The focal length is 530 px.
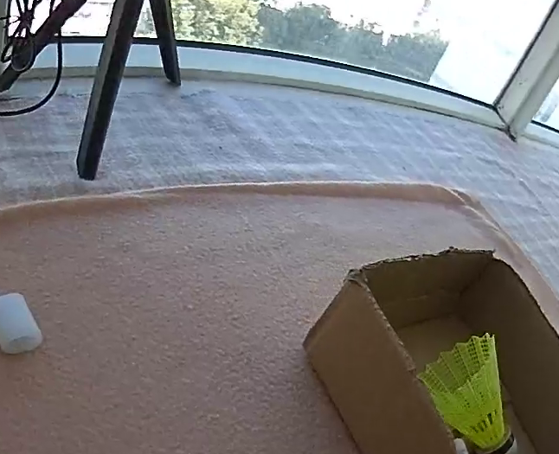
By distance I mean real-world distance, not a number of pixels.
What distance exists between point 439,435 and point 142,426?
0.455 ft

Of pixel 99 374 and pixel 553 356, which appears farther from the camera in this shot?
pixel 553 356

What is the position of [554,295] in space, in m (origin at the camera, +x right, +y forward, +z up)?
(0.302, 0.524, -0.051)

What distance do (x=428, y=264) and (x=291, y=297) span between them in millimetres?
90

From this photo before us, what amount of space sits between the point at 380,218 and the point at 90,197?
0.812 feet

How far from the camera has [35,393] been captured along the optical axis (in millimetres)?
216

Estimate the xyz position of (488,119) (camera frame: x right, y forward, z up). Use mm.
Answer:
(383, 909, 210)

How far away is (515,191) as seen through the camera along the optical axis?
0.727 metres

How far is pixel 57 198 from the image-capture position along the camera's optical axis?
323 millimetres

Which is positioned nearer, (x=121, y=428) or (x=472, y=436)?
(x=121, y=428)

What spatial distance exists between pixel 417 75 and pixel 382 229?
44.7 centimetres

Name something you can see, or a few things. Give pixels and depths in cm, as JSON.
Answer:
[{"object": "tripod", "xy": [117, 42], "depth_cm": 34.0}]

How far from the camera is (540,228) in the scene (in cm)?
67.0

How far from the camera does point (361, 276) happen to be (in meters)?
0.267

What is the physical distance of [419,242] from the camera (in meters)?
0.463

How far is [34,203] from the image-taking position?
0.987 ft

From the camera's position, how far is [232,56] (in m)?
0.577

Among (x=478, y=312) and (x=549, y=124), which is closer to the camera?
(x=478, y=312)
